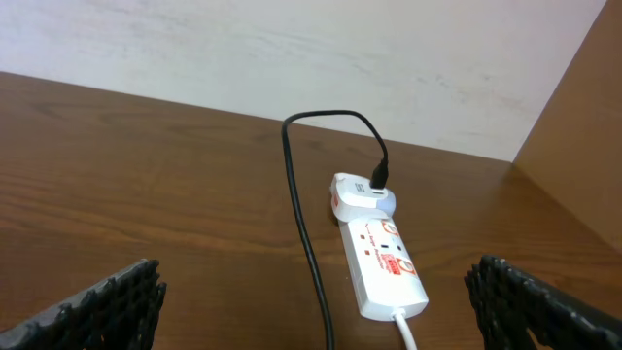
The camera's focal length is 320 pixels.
I need the distance from the fingertips to the white power strip @ [392, 297].
8.5 inches
